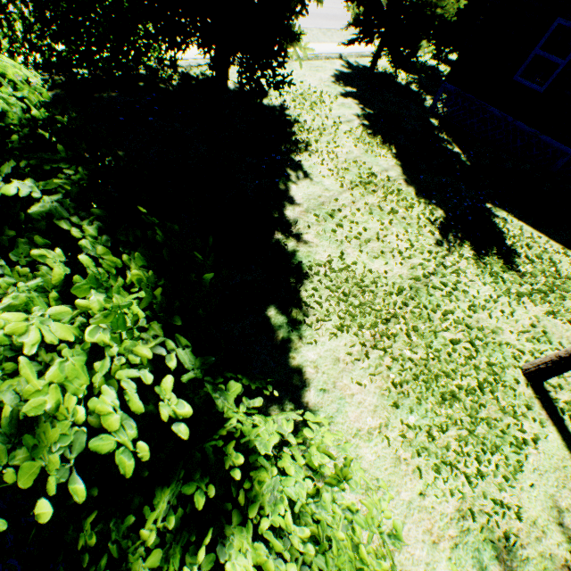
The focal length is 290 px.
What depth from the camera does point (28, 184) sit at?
134 centimetres

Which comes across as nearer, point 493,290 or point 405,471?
point 405,471

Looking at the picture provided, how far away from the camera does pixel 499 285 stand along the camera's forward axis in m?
5.95

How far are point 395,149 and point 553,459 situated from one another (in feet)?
27.1

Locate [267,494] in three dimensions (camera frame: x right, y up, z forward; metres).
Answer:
(-0.09, -1.01, 1.38)

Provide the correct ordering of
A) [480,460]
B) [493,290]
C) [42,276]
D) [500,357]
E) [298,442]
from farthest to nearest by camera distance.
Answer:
1. [493,290]
2. [500,357]
3. [480,460]
4. [298,442]
5. [42,276]

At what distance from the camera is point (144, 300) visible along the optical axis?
1.18 m

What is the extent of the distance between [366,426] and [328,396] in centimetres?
59

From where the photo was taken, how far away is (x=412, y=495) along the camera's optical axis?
333cm

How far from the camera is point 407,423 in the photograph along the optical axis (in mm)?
3762

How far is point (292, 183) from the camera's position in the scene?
6.48 m

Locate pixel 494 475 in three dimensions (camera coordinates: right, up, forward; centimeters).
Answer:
(267, -243, 365)

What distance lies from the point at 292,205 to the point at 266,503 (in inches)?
212

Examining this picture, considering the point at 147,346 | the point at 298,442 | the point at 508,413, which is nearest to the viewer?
the point at 147,346

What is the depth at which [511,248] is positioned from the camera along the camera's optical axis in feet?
23.0

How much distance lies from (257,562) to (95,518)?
1.27 metres

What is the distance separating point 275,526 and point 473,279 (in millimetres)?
6179

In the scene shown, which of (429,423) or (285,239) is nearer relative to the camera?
(429,423)

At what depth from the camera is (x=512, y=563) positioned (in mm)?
3162

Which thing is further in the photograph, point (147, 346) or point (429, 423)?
point (429, 423)

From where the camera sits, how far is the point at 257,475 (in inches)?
55.5

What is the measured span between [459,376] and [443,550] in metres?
2.21

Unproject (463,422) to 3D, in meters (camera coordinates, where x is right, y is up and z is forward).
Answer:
(2.47, -1.90, 3.97)
